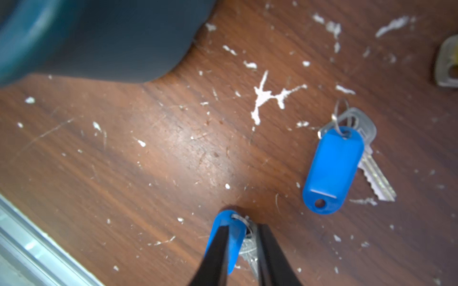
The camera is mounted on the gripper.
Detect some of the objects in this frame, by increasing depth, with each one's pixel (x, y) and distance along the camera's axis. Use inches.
silver key: [357, 119]; 3.4 in
blue key tag: [333, 168]; 3.4 in
blue key tag: [237, 229]; 4.0 in
silver key: [248, 251]; 4.2 in

